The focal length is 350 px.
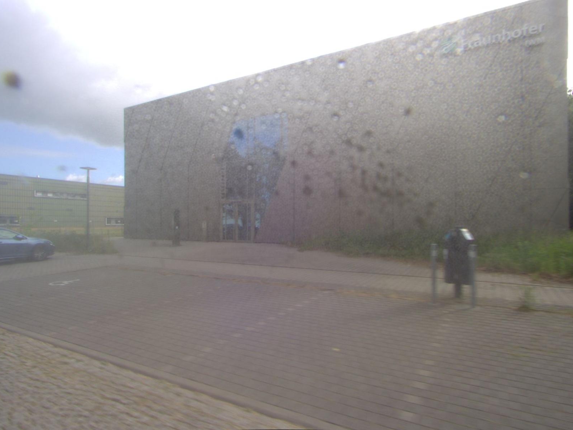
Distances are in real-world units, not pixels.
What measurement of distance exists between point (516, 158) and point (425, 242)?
18.6ft

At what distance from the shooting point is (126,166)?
1084 inches

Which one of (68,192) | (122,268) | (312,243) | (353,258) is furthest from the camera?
(68,192)

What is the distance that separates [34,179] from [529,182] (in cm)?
8187

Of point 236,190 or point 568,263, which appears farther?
point 236,190

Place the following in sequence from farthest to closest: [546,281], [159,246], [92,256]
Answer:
[159,246], [92,256], [546,281]

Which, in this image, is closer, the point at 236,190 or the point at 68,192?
the point at 236,190

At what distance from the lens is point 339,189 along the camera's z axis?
18593 mm

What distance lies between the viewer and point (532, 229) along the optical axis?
1308 centimetres

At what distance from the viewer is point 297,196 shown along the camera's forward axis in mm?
19871

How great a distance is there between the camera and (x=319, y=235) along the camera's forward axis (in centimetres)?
1901

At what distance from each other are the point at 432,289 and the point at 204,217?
17777 mm

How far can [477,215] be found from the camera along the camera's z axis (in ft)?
50.6

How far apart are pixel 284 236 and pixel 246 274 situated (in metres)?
10.2

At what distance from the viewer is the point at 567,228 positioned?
546 inches

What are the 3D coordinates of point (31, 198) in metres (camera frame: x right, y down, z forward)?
(-50.88, -3.18, 69.04)

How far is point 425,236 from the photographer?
44.1ft

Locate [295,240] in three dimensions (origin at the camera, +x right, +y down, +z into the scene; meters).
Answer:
(0.46, 1.28, 18.55)

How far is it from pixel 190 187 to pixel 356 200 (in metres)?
11.8

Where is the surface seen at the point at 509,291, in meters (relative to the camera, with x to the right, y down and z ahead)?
(4.76, 1.58, 7.61)

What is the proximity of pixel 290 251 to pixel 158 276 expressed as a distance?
6918 mm

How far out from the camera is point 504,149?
49.3 ft

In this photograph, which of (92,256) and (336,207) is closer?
(92,256)
